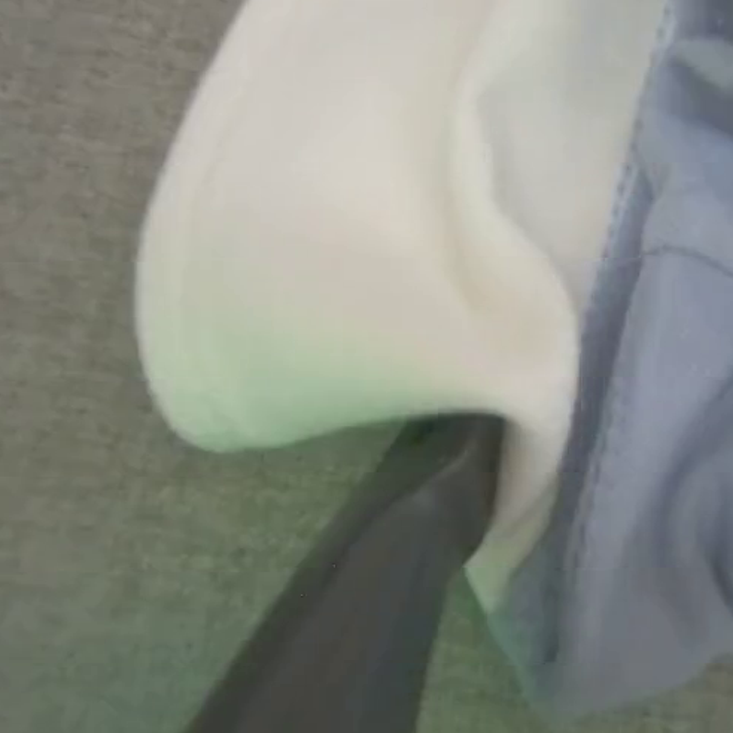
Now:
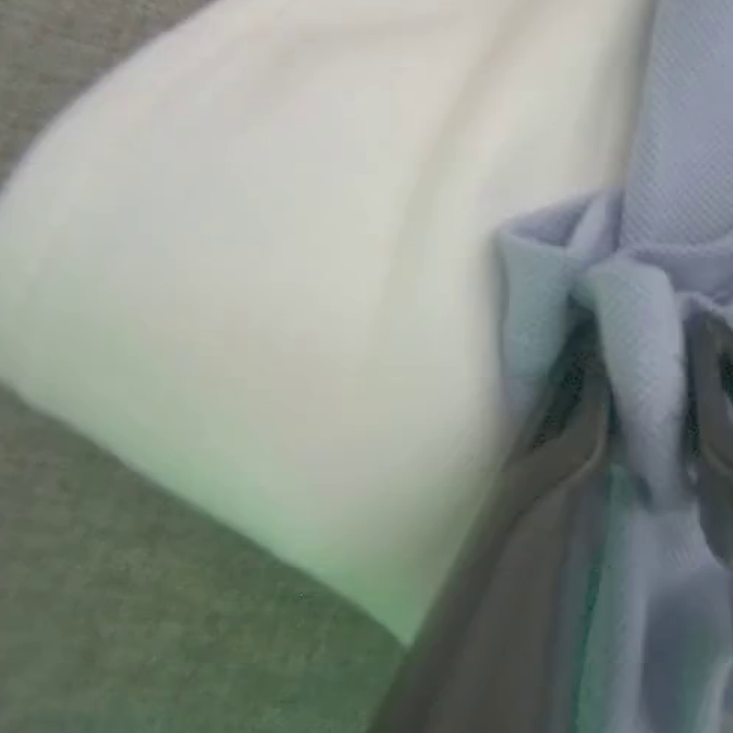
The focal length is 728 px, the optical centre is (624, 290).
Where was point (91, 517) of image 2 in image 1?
[126, 458]
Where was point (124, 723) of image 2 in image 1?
[164, 645]
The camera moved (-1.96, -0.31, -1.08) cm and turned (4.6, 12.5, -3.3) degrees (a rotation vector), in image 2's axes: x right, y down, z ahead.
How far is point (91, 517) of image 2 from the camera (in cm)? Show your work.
In image 1: (126, 458)
Lens distortion: too large to triangulate
Estimated depth ≈ 8.3 cm
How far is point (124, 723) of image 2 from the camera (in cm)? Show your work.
In image 1: (164, 645)
Lens distortion: too large to triangulate
Estimated depth ≈ 8.0 cm
